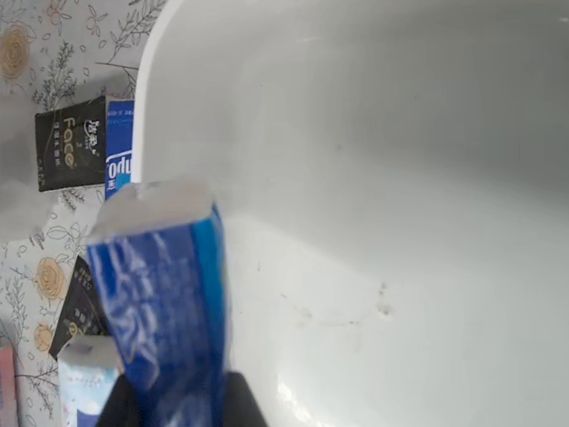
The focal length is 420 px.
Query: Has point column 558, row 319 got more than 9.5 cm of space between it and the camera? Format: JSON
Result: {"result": true}
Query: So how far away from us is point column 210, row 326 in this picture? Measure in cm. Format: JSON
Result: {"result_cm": 8.0}
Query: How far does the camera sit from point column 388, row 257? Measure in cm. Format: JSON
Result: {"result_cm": 18.4}
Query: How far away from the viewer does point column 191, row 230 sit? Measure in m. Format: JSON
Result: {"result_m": 0.076}
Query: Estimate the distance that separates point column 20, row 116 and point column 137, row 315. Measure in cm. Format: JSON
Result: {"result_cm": 22.4}
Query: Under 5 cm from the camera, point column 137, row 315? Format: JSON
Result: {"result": false}
